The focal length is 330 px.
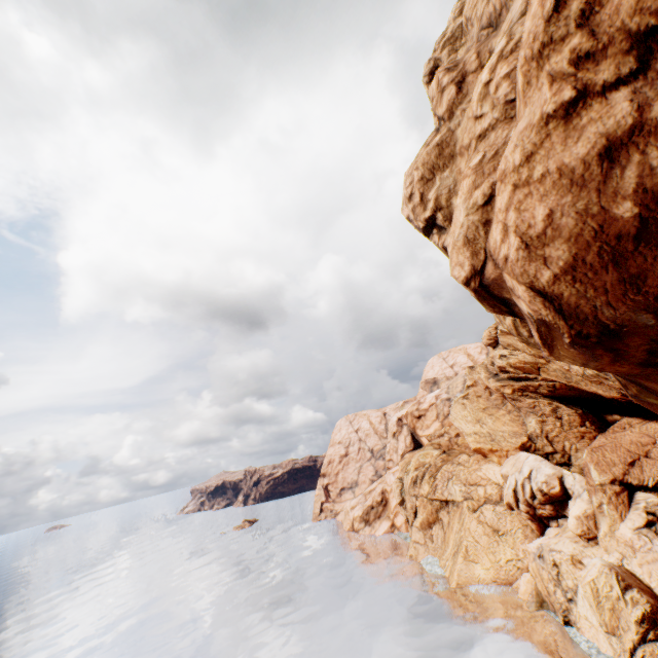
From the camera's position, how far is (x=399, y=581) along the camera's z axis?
159 ft

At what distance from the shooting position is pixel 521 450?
4884cm

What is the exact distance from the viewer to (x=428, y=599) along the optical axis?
42.0m

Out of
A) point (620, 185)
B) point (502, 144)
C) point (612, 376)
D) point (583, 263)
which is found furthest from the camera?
point (612, 376)

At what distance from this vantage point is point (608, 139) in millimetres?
4520

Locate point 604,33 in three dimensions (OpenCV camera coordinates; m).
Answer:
(3.67, -3.94, 4.39)

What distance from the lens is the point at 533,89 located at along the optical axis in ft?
17.3

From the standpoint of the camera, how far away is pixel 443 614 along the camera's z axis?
1508 inches

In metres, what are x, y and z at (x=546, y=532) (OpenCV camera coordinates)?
(27.14, 25.34, 41.06)

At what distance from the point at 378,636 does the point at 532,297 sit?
4699 cm

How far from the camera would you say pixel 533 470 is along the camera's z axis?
42.6 m

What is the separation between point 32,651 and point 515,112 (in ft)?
298

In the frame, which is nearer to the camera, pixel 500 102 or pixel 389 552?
pixel 500 102

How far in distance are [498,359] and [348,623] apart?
3928 centimetres

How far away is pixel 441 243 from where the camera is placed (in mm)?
9906

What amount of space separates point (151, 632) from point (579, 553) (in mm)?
60314

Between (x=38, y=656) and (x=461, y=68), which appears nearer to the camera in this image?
(x=461, y=68)

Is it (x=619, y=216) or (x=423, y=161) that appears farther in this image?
(x=423, y=161)

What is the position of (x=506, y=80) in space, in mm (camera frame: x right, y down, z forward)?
(3702, -5183, 6867)

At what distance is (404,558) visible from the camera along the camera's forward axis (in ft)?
183

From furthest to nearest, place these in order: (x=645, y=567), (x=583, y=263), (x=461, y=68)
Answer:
1. (x=645, y=567)
2. (x=461, y=68)
3. (x=583, y=263)

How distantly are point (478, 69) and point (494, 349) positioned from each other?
46984 millimetres

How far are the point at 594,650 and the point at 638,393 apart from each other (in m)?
36.5
